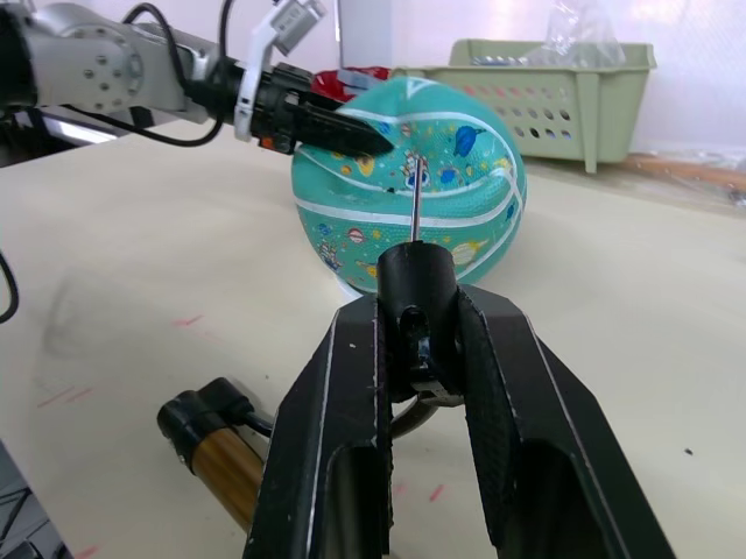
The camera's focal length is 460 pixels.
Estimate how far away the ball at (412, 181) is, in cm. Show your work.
True size ~ 15.5 cm
Edges: (294, 193), (523, 171)
Size in the image = sqrt((523 - 294)**2 + (193 - 171)**2) = 230 px
Distance from the camera = focal length * true size / size in the image = 460 * 15.5 / 230 = 31.0 cm
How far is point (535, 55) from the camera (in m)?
0.568
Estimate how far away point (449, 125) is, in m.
0.293
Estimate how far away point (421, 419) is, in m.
0.102
